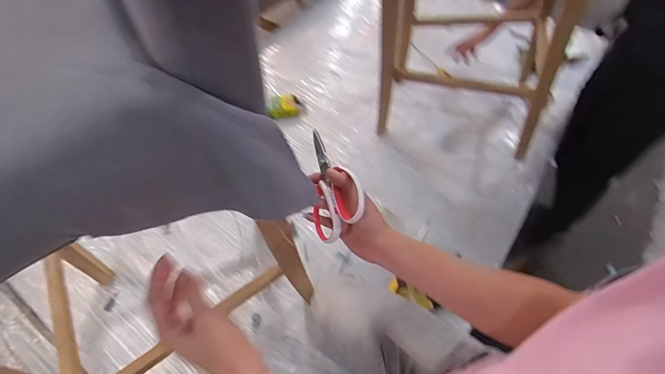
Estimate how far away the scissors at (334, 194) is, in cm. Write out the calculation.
Opposite edges: (320, 137), (320, 239)
Real size parallel to the image plane ≈ 14.9 cm
Size in pixels = 239 - 137 = 102 px
Focal length ≈ 350 px
Depth = focal length × real size / size in pixels = 350 × 14.9 / 102 = 51.1 cm
